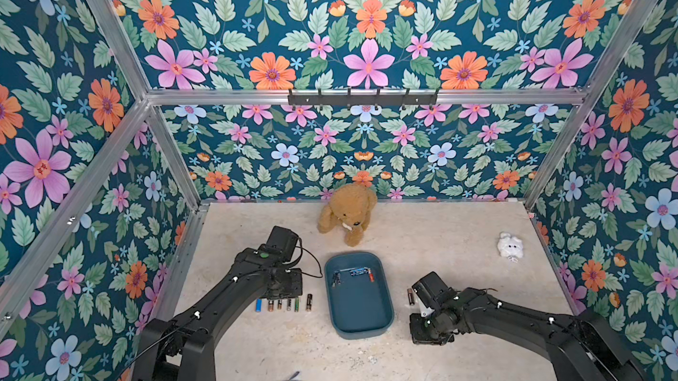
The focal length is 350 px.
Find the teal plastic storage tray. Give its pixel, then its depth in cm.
(361, 308), 94.7 cm
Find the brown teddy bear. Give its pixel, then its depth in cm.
(348, 208), 97.9 cm
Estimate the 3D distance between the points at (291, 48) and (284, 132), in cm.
25.1
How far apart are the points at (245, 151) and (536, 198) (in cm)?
100.6
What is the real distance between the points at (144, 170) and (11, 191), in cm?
40.6
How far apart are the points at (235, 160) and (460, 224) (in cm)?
77.5
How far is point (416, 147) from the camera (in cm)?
110.5
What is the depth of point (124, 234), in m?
0.908
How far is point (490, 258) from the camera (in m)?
1.085
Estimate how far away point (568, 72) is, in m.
0.920
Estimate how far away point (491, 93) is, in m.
0.972
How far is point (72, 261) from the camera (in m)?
0.736
